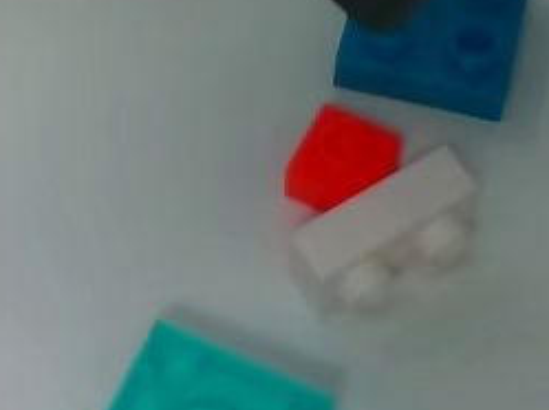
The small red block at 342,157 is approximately 1.5 centimeters in width.
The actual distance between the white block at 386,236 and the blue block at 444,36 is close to 4.4 centimeters.
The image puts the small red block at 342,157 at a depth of 22.7 centimeters.
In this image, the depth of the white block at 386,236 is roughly 21.6 centimeters.
